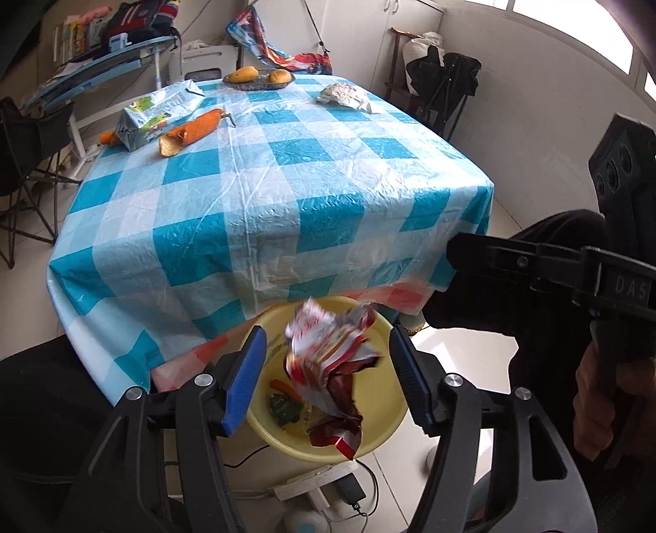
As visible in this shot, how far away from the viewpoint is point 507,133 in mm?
935

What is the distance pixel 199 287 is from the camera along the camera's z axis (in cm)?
18.8

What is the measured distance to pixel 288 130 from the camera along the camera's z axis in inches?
10.51

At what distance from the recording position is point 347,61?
1.10m

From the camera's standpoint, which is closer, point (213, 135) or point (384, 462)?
point (213, 135)

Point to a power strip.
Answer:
(312,484)

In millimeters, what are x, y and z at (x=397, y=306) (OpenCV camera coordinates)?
(129, 71, 440)

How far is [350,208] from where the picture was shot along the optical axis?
0.20m

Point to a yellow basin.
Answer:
(388, 328)

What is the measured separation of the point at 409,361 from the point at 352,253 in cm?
16.9

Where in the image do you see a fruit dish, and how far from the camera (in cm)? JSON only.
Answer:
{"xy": [259, 78], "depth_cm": 41.4}

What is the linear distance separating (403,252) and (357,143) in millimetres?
140

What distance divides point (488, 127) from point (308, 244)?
1432 mm

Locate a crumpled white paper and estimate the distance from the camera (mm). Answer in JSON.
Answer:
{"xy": [347, 96], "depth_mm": 333}

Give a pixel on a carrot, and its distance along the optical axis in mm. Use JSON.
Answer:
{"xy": [191, 131], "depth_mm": 208}

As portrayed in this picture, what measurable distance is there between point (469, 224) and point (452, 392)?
29.2 centimetres

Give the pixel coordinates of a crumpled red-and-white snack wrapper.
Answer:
(328, 361)

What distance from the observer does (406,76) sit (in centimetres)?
117.8

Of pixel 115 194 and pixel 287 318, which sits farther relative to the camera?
pixel 287 318

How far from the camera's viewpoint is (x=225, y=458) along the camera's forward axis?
0.35 metres

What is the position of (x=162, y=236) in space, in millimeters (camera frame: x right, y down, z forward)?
(-112, -21, 146)

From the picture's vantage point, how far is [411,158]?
0.26 meters

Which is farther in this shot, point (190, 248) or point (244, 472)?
point (244, 472)
